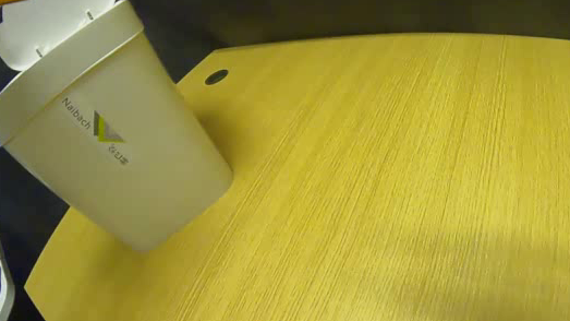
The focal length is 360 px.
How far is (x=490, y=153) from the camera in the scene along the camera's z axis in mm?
322

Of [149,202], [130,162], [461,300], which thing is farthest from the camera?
[149,202]

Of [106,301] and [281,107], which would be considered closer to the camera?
[106,301]

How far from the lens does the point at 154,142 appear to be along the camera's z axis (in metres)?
0.354

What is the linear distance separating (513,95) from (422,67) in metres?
0.154

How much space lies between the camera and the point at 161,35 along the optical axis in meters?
0.827

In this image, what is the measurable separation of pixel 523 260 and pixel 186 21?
2.708ft

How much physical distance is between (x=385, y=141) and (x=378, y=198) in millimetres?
91

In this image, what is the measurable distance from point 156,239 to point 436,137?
14.76 inches

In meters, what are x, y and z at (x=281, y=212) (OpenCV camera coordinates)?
(-0.005, 0.064, 0.384)

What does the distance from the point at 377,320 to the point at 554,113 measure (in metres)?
0.337

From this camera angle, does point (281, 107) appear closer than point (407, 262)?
No

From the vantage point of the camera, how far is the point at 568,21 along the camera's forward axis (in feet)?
1.201

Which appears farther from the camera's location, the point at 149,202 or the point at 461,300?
the point at 149,202

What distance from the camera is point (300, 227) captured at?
1.175 feet

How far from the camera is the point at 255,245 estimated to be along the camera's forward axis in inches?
14.42

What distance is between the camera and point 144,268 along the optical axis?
0.413 meters

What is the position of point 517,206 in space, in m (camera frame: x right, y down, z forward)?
(0.212, 0.048, 0.268)

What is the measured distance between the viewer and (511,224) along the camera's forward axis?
0.850ft

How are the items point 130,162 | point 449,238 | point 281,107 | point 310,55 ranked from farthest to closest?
point 310,55, point 281,107, point 130,162, point 449,238

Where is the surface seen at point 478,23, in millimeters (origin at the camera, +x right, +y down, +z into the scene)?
(299, -265, 466)

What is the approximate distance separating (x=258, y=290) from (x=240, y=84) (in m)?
0.457

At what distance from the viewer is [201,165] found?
1.329ft
